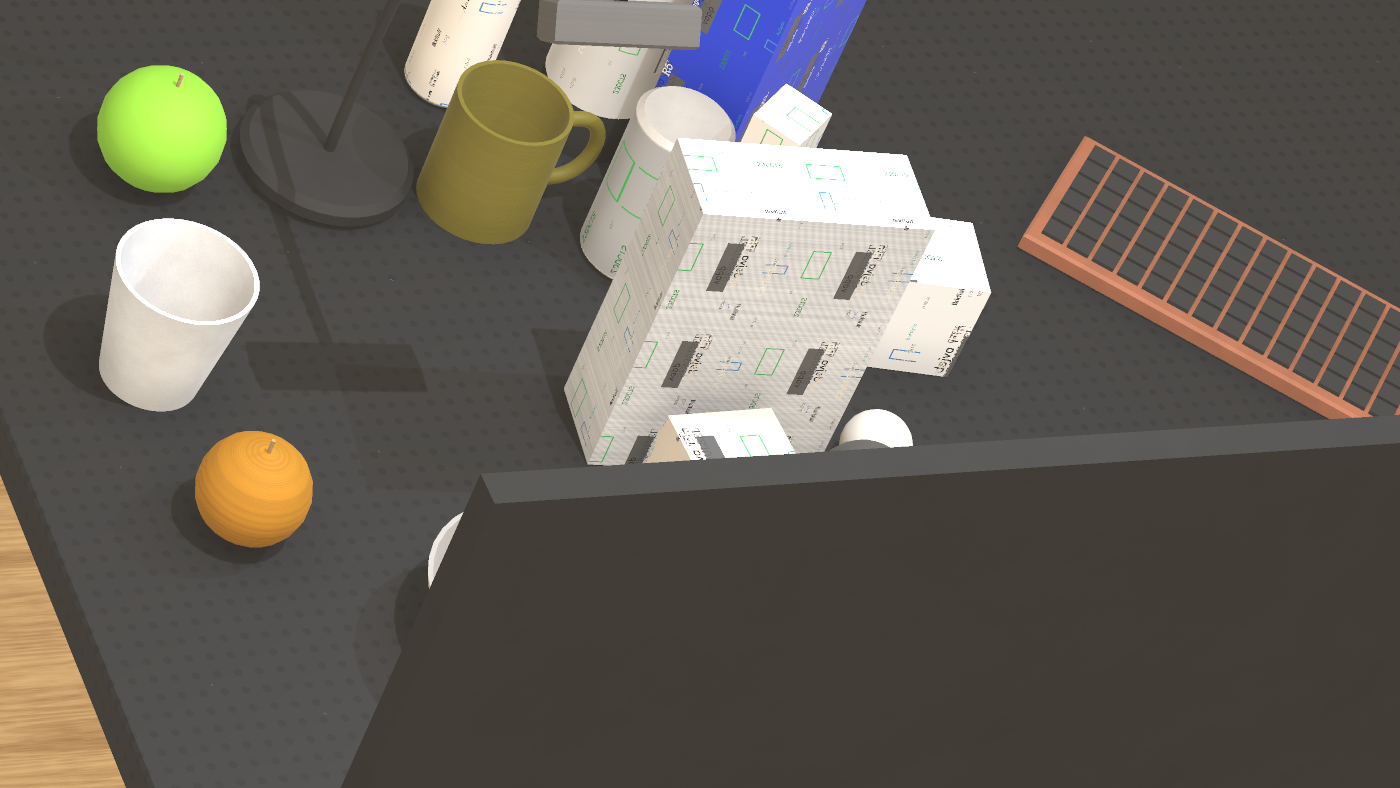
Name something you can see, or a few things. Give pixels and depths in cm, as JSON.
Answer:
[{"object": "mug", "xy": [501, 151], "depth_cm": 358.2}, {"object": "keyboard", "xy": [1220, 285], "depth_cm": 382.9}]

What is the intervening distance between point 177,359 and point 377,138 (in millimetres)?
310

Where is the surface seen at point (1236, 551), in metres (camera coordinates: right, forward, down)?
(0.290, 3.097, 0.085)

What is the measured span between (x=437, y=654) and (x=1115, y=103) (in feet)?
3.93

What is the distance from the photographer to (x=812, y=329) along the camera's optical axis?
3.48 metres

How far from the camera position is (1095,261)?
3806 mm

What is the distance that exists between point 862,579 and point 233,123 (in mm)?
805

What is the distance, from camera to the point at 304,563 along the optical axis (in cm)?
338.4

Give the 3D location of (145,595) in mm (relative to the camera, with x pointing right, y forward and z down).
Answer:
(-322, 3322, 117)

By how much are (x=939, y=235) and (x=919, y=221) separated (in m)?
0.23

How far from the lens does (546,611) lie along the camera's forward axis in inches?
114.00

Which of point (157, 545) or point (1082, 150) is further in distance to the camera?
point (1082, 150)

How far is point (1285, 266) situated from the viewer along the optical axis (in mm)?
3868

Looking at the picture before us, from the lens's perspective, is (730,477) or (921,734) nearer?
(730,477)

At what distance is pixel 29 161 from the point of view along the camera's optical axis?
3549 millimetres

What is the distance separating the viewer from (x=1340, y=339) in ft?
12.59

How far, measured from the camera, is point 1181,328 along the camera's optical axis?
3.80 m

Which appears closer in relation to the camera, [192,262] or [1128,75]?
[192,262]
